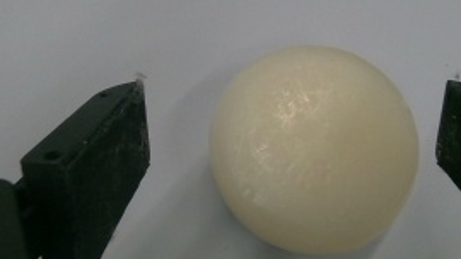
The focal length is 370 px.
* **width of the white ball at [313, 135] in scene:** 6 centimeters
